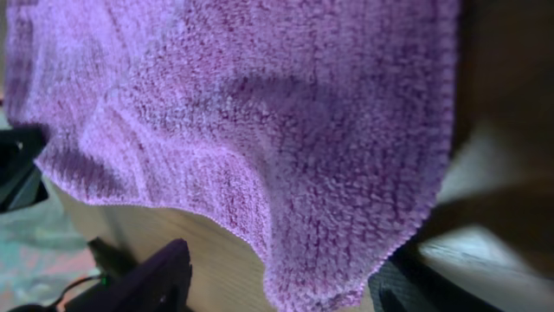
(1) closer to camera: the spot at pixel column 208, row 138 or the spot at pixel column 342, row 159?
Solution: The spot at pixel column 342, row 159
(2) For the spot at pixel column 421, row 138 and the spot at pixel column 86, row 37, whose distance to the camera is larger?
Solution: The spot at pixel column 86, row 37
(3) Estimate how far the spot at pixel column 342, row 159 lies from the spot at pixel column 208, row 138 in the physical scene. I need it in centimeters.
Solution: Roughly 5.3 centimeters
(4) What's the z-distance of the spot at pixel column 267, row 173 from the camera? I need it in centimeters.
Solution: Roughly 8.8 centimeters
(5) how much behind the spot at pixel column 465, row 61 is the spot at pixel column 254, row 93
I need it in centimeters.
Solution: Roughly 3.4 centimeters
